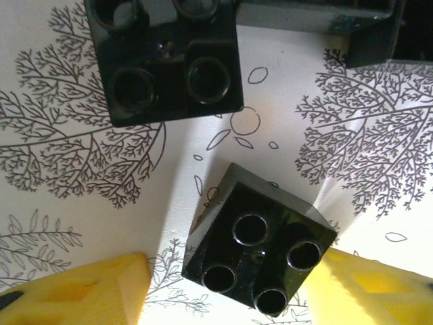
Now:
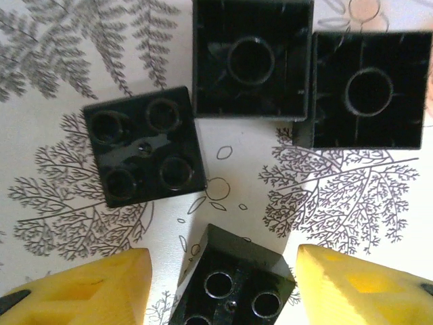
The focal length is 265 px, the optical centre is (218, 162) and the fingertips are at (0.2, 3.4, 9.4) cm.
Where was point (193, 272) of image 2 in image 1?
[216, 215]
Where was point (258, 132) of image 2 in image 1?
[302, 52]
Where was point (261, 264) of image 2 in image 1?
[298, 210]
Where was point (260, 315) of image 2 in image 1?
[294, 267]
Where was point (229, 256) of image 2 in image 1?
[263, 197]
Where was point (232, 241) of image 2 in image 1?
[261, 183]
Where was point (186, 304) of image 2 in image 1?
[205, 251]
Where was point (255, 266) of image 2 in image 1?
[292, 211]
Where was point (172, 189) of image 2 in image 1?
[200, 102]
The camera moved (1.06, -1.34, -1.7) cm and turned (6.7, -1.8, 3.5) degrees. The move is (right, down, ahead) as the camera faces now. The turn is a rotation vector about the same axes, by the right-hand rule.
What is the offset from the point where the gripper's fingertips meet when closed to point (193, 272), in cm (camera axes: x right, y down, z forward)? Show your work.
In image 1: (216, 215)
Lens distortion: small
With the camera's turn undone = (216, 215) rotated by (-6.7, 1.8, -3.5) degrees = (229, 248)
Parallax in x = 229 - 193 = 36 px
Pixels from centre = 229 - 218 = 11 px
Depth = (focal length * move right - pixels from centre * move ahead) / parallax = (265 * 1.06 - 11 * (-1.7)) / 36 = (280.9 - (-18.7)) / 36 = 299.6 / 36 = 8.3 cm
Right of the camera = (x - centre x) * depth / focal length = (193 - 218) * 8.3 / 265 = -0.8 cm
Down from the camera = (y - centre y) * depth / focal length = (272 - 162) * 8.3 / 265 = 3.4 cm
From the fingertips = (right, down, depth) - fingertips = (-0.8, 3.4, 8.3) - (0.2, 3.4, 9.4) = (-1.0, 0.0, -1.1) cm
Is that point where the fingertips would close? yes
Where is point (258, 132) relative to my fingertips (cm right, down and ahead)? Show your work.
In image 1: (302, 52)
Lens distortion: small
With the camera's turn undone = (302, 52) rotated by (-6.7, 1.8, -3.5) degrees = (302, 81)
Parallax in y = 81 - 132 = -51 px
Pixels from centre = 81 - 162 = -81 px
Depth = (focal length * move down - pixels from centre * move ahead) / parallax = (265 * (-1.34) - (-81) * (-1.7)) / (-51) = (-355.1 - 137.7) / (-51) = -492.8 / (-51) = 9.7 cm
Right of the camera = (x - centre x) * depth / focal length = (258 - 218) * 9.7 / 265 = 1.5 cm
Down from the camera = (y - centre y) * depth / focal length = (132 - 162) * 9.7 / 265 = -1.1 cm
From the fingertips = (right, down, depth) - fingertips = (1.5, -1.1, 9.7) - (0.2, 3.4, 9.4) = (1.3, -4.5, 0.3) cm
Is that point where the fingertips would close? no
